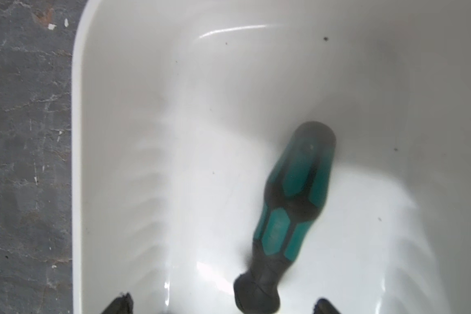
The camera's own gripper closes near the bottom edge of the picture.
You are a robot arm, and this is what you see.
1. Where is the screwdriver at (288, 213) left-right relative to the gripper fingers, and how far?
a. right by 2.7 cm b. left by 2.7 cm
a.
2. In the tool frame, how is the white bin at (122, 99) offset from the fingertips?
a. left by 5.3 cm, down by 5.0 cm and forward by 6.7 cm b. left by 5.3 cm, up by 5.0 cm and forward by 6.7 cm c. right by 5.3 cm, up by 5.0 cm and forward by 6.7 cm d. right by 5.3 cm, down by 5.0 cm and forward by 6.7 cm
b.
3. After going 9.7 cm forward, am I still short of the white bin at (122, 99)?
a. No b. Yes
a.
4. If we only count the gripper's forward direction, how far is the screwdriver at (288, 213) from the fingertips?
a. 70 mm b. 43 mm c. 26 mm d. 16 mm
b.
